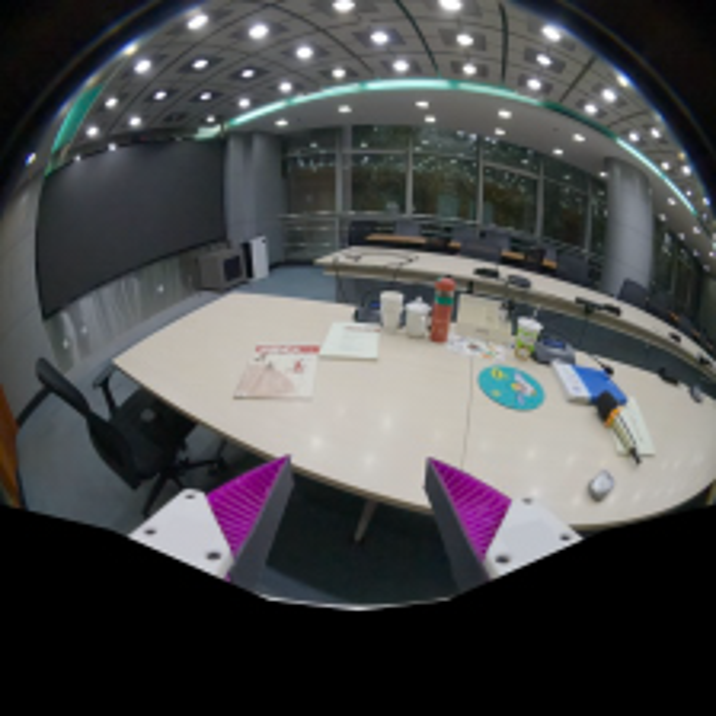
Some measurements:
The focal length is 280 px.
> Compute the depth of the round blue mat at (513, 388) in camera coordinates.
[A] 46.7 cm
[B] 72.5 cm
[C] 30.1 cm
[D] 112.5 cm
B
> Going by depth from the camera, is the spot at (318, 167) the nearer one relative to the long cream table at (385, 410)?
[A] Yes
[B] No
B
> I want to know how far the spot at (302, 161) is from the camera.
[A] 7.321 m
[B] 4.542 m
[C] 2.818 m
B
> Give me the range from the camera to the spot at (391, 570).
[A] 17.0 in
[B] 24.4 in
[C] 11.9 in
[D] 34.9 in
D
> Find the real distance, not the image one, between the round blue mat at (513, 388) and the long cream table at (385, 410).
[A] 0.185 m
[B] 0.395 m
B
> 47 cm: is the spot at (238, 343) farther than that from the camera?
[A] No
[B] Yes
B
